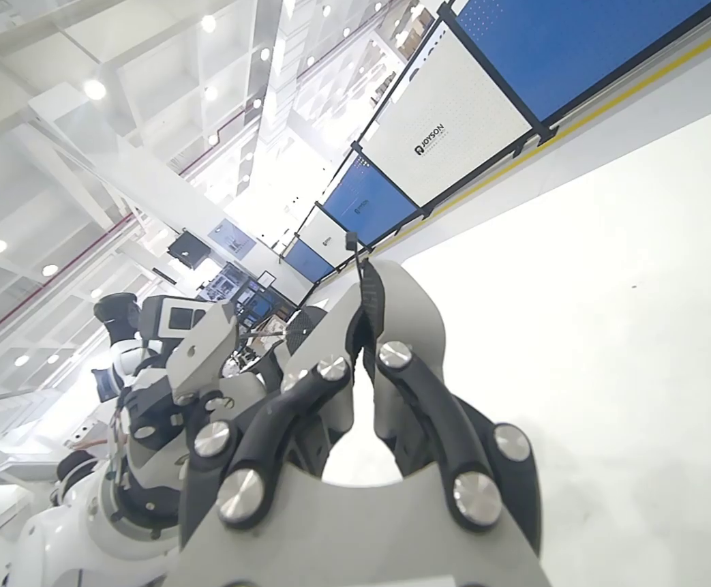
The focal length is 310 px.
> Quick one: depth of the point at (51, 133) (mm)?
The depth is 3200 mm.
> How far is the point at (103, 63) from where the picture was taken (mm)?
Its depth is about 3043 mm.
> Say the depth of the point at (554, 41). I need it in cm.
Looks like 158.1 cm.
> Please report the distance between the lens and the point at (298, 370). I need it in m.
Looks like 0.091 m.
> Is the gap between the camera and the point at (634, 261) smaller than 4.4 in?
no
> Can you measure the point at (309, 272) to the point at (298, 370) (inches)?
196.2 in or so.
